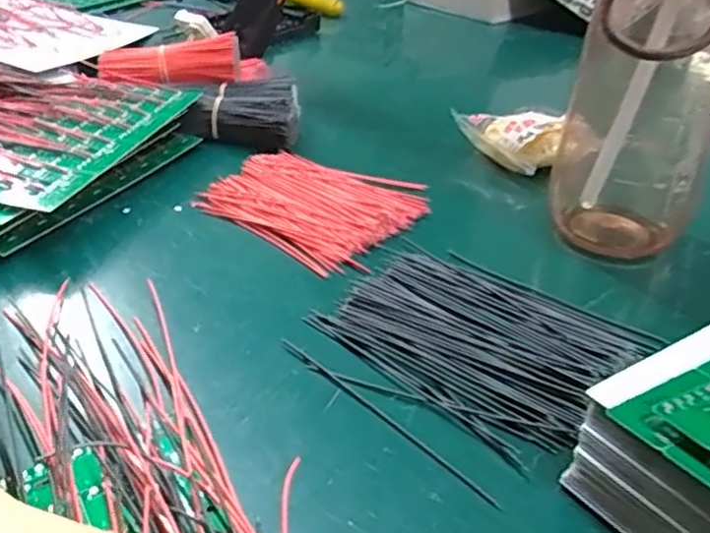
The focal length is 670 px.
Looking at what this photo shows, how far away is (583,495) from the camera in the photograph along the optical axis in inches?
10.51

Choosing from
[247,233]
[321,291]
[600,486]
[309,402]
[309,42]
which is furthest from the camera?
[309,42]

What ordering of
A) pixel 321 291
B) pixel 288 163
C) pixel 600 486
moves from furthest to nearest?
pixel 288 163 → pixel 321 291 → pixel 600 486

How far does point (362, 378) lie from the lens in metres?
0.312

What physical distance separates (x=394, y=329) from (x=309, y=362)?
0.151 feet

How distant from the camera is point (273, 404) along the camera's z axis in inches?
11.53

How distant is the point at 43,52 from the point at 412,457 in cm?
52.2

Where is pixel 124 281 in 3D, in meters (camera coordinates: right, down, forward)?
(-0.127, 0.009, 0.353)

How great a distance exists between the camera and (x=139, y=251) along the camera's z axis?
384 millimetres

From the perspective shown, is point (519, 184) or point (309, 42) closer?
point (519, 184)

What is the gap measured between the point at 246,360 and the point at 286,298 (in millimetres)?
52

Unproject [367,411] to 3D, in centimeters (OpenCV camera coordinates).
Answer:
(0.4, 6.1, 29.6)

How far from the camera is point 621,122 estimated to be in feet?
1.241

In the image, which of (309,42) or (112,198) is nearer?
(112,198)

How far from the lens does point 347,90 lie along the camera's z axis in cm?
105.6

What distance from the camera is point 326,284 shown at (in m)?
0.366

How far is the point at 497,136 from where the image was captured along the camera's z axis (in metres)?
0.500

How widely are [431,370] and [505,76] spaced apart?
0.644m

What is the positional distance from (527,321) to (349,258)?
0.103 m

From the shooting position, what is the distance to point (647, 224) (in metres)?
0.426

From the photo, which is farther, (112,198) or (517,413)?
(112,198)

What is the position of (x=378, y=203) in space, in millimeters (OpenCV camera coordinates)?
(14, -41, 433)
